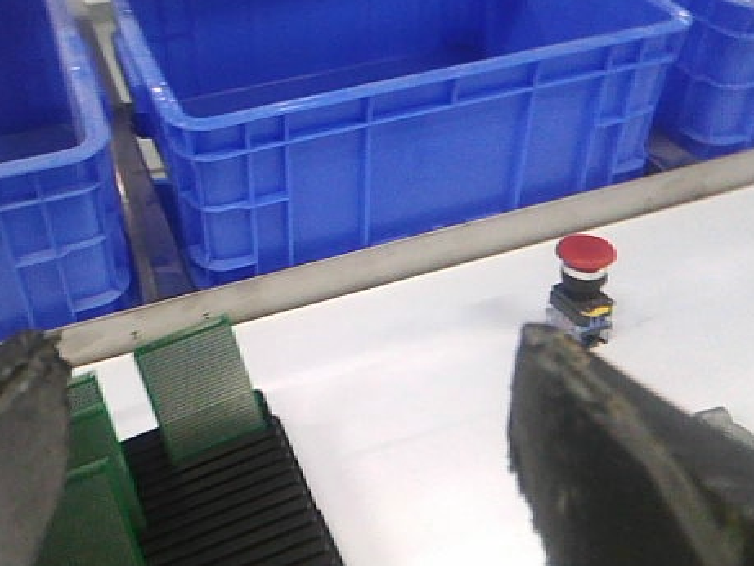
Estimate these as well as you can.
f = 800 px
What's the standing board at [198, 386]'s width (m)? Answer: 0.058 m
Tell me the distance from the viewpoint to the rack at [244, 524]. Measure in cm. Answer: 43.1 cm
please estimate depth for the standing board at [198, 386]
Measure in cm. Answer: 47.3 cm
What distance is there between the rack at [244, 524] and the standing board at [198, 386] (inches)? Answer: 3.2 in
